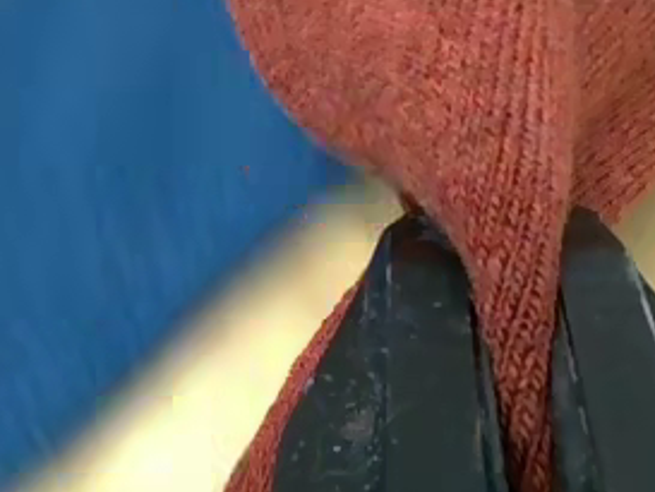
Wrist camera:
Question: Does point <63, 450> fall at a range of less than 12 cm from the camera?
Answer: Nope.

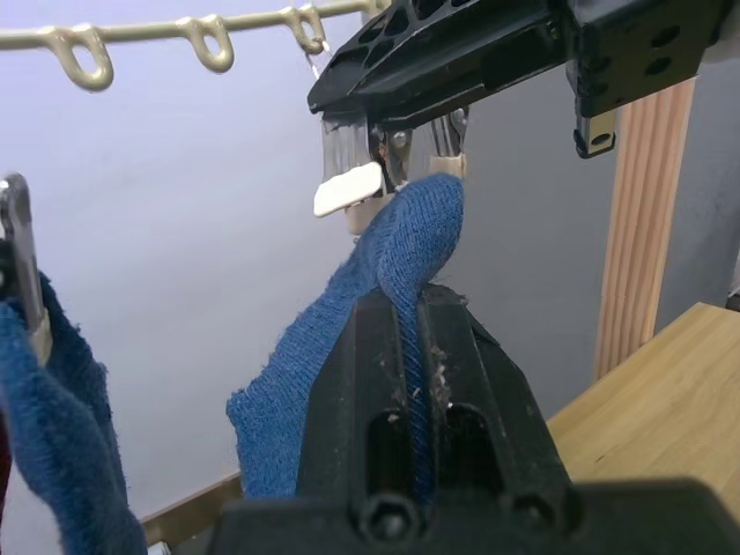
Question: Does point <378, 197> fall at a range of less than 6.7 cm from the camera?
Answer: Nope.

